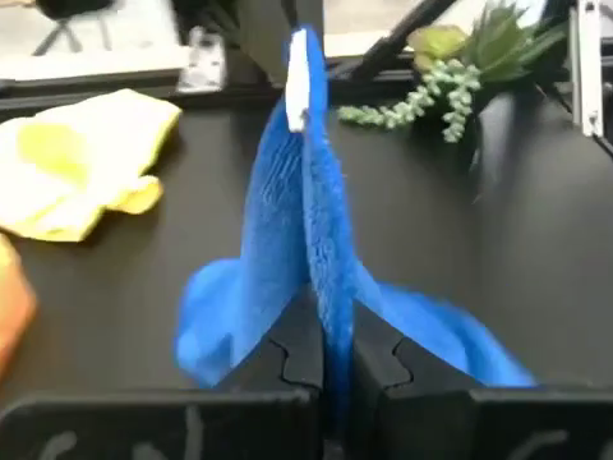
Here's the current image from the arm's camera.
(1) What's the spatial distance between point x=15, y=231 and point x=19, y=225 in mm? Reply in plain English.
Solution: Roughly 11 millimetres in a straight line.
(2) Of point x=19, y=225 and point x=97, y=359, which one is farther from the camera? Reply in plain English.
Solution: Point x=19, y=225, I'd say.
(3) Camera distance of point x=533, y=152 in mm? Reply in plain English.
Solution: Roughly 431 millimetres from the viewpoint.
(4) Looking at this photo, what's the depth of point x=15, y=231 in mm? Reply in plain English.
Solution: It's roughly 357 millimetres from the lens.
